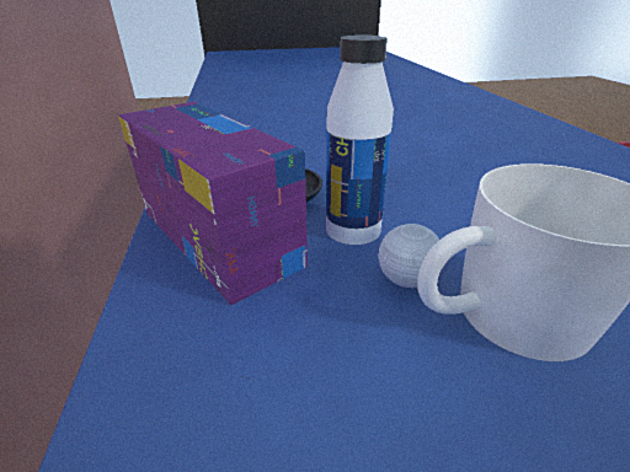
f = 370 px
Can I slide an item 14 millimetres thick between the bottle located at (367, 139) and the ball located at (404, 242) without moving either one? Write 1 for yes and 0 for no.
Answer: 1
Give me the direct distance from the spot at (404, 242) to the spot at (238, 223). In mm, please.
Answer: 103
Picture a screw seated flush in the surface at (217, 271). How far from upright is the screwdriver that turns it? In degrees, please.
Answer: 90
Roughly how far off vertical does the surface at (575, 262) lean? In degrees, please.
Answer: 2
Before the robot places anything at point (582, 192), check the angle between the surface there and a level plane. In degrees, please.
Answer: 88
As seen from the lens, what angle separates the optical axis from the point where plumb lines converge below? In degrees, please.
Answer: 57
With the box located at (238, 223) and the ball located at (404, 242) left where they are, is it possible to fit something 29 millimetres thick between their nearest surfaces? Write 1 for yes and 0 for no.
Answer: 1
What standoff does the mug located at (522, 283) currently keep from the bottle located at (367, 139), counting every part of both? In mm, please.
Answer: 73
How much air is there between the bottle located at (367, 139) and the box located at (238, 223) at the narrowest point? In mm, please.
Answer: 39
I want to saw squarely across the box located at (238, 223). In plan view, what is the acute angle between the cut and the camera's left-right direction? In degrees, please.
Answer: 39
